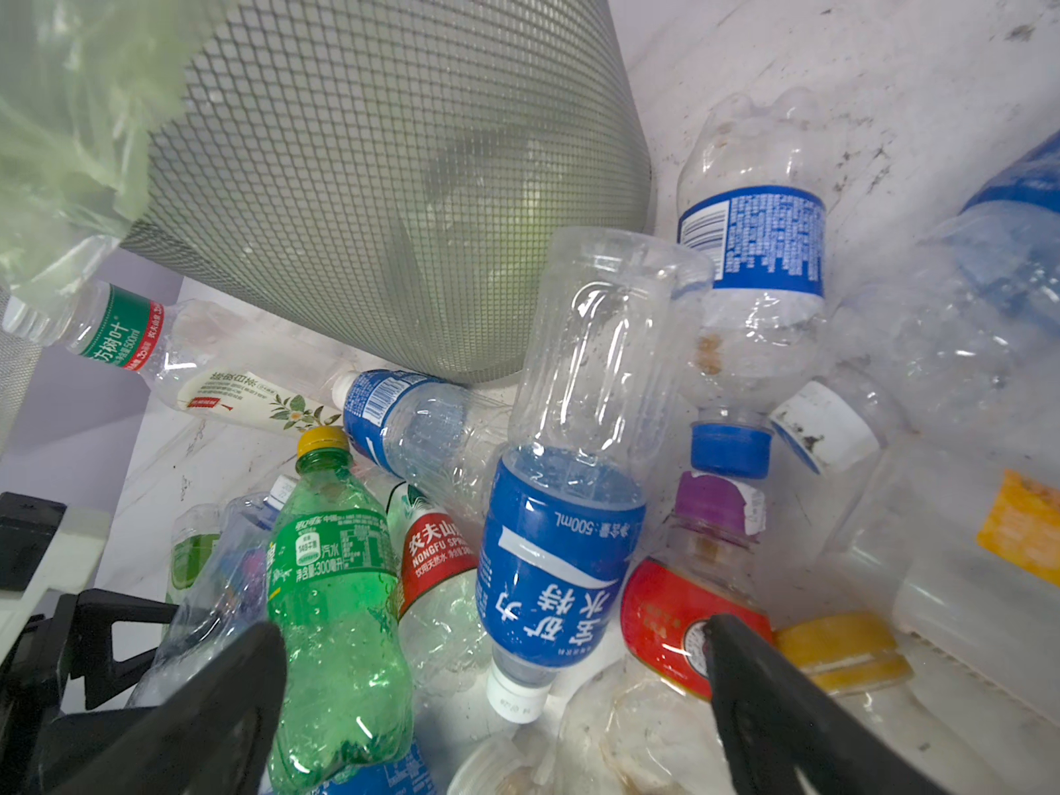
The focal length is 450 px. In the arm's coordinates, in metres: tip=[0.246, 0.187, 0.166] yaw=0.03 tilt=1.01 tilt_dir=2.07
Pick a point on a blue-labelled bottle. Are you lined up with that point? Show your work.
Blue-labelled bottle: at (554, 572)
Going straight down, the gripper lands at: (638, 612)
Offset right in the image: about -0.026 m
Offset up in the image: about 0.014 m
Image right, in the arm's axes = (cos(yaw), sin(yaw)) = (cos(0.03), sin(0.03)) = (1.000, 0.030)
Image up, in the arm's axes = (-sin(yaw), cos(yaw)) = (-0.030, 1.000)
Move = offset right * image right + offset up * image up = -0.026 * (1.000, 0.030) + 0.014 * (-0.030, 1.000) = (-0.026, 0.013) m
Goal = tip + move = (0.246, 0.187) + (-0.026, 0.013) = (0.220, 0.200) m
Length of the move = sqrt((-0.026)^2 + 0.013^2) = 0.029 m
Lined up (within 0.02 m)? 0.029 >= 0.02, so no
